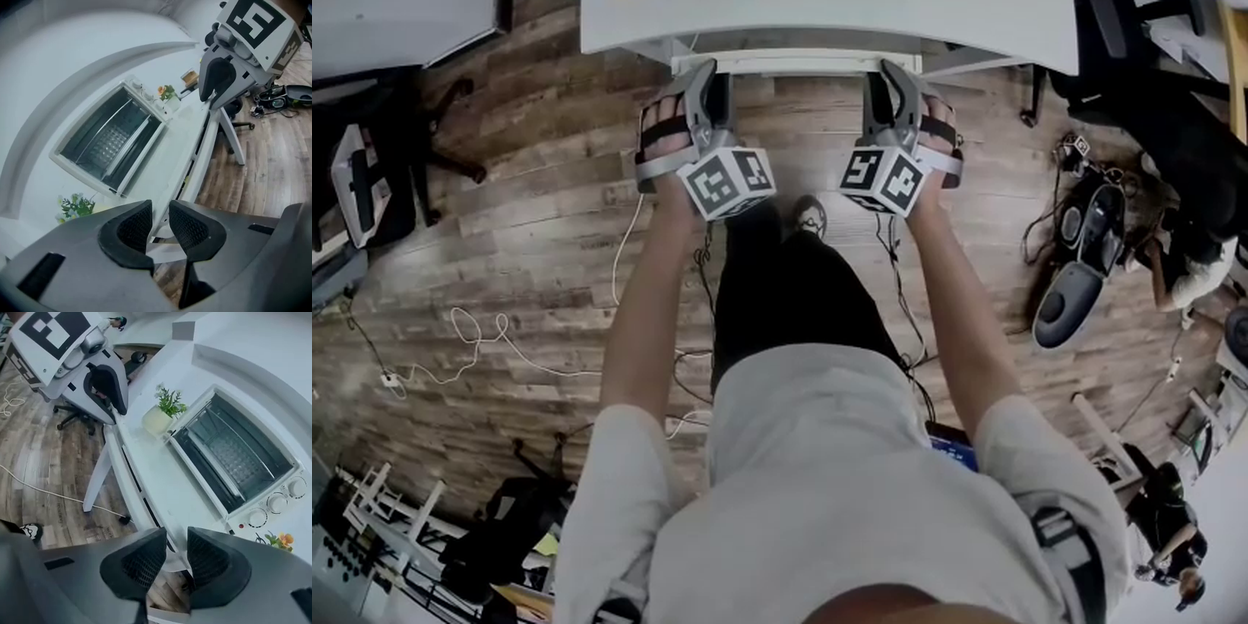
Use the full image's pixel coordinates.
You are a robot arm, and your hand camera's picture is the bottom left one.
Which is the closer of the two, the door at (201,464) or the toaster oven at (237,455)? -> The door
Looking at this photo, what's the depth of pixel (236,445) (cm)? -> About 41.5 cm
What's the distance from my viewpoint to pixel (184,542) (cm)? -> About 9.9 cm
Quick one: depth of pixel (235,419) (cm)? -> About 28.5 cm
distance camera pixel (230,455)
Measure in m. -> About 0.439 m
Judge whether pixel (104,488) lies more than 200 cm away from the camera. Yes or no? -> No
